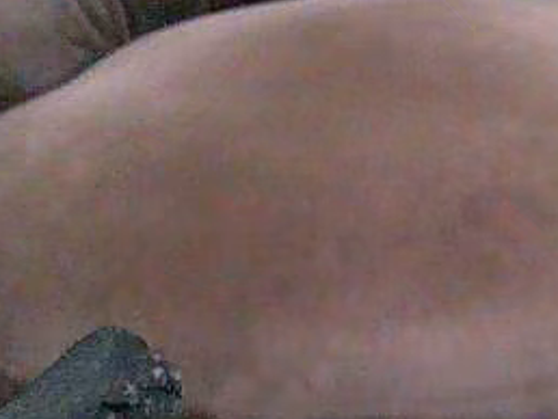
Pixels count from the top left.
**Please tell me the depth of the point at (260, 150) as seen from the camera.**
56.0 cm.

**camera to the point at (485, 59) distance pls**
63.9 cm.

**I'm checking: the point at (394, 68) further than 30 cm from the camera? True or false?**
True.

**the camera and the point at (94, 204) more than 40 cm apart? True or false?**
True.

